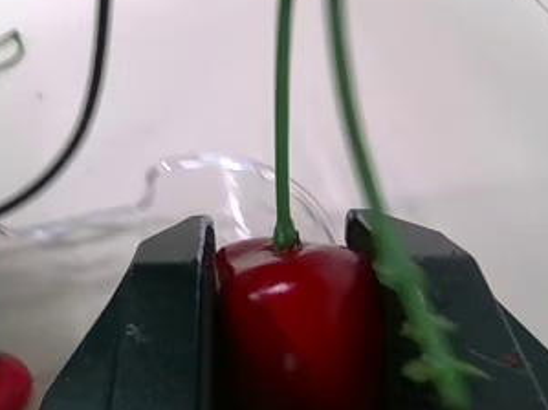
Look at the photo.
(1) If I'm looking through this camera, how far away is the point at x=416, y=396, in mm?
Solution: approximately 69 millimetres
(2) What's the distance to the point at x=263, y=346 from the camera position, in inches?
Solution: approximately 3.0 inches
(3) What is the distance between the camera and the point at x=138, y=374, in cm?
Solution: approximately 6.4 centimetres
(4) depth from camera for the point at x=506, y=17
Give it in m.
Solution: approximately 0.401 metres
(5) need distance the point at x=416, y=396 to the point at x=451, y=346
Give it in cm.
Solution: approximately 0.6 centimetres
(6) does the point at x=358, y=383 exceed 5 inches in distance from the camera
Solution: no
